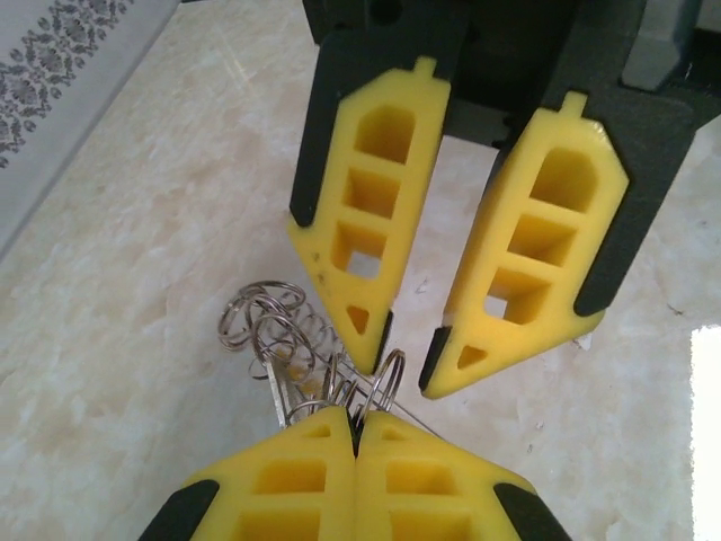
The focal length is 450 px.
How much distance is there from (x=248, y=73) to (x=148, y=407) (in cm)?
40.8

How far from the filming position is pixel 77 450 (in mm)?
357

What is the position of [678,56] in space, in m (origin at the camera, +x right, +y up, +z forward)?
(0.056, 0.037, 0.075)

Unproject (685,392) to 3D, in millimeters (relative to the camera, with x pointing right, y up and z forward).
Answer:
(196, -70, 259)

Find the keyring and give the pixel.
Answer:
(386,381)

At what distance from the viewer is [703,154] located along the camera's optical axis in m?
0.327

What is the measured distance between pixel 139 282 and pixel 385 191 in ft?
1.310

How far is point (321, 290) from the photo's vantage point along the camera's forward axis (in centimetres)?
9.5

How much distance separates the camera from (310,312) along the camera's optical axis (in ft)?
1.137

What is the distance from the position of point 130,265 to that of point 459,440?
1.157 ft

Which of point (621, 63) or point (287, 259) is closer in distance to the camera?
point (621, 63)

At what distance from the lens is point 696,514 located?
0.759 ft

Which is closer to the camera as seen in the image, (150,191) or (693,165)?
(693,165)

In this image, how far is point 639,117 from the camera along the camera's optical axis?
7.7 centimetres

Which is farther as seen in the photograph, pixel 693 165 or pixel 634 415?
pixel 693 165

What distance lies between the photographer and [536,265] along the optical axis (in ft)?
0.278

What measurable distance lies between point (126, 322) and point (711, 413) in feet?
1.460

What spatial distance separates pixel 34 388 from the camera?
1.317ft
